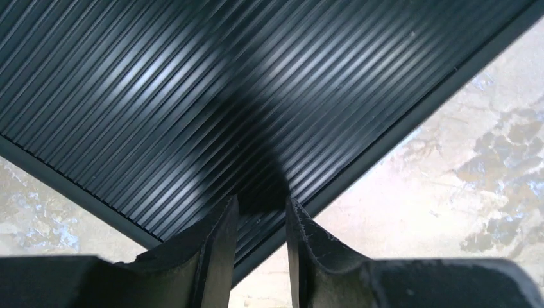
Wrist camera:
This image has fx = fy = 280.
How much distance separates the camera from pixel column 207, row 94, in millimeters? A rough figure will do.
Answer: 135 mm
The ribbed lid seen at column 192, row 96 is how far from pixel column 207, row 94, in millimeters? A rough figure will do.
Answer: 7 mm
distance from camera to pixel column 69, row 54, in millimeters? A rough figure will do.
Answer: 123 mm
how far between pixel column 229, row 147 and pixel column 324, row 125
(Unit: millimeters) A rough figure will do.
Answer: 51 mm
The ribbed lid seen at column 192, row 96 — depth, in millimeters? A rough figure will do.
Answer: 134 mm
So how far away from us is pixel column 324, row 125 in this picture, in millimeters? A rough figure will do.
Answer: 145 mm
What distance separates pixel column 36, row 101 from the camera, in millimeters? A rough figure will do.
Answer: 127 mm
